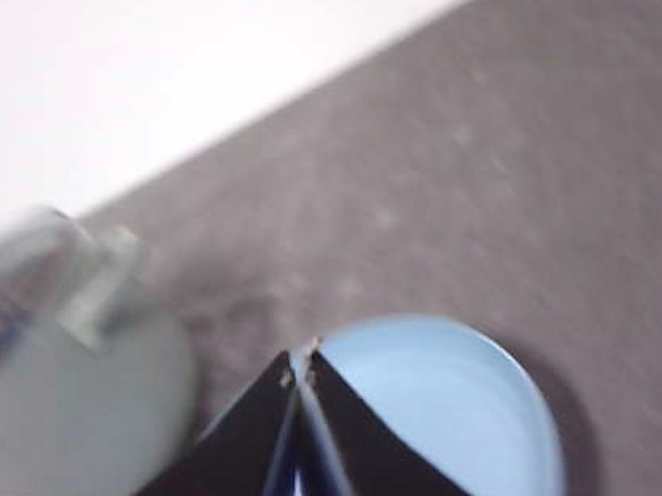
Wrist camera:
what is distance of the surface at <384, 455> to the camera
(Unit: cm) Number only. 9.2
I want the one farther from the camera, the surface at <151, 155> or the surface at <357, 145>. surface at <151, 155>
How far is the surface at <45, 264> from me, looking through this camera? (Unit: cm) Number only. 47.2
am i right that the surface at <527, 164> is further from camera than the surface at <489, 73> No.
